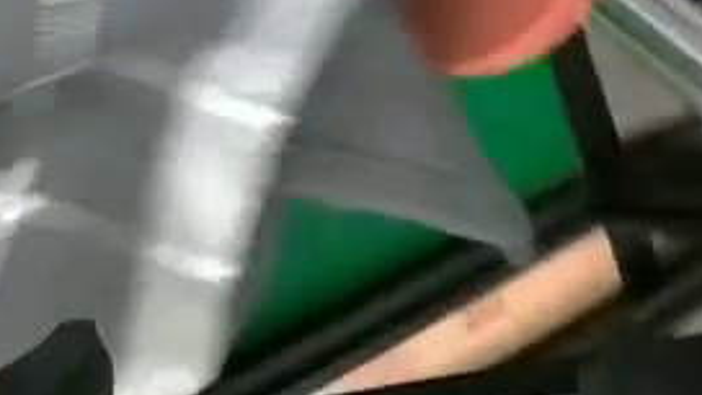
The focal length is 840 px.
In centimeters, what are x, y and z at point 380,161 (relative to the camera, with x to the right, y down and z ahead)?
(0.7, -0.9, 21.4)

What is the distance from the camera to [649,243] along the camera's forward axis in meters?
0.325

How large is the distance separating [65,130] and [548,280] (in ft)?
0.724

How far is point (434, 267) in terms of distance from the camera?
1.080ft

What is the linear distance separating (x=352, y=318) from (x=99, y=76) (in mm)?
152

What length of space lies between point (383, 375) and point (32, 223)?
0.556 ft

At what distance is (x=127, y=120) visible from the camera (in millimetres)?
193

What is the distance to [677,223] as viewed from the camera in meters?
0.285

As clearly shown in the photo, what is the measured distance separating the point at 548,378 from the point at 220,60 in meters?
0.106

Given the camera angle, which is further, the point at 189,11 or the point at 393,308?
the point at 393,308

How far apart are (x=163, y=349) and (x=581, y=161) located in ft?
0.718

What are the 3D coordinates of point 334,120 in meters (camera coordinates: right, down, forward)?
(-0.005, -0.020, 0.215)

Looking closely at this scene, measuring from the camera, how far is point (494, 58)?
0.230 metres

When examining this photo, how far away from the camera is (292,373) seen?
30.1cm

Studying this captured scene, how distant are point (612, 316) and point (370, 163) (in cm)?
19.0

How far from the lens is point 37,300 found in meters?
0.183

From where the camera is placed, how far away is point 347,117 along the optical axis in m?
0.215

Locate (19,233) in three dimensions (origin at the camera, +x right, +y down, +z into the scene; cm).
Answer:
(-7.6, 0.8, 18.5)

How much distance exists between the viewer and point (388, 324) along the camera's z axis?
0.319 meters
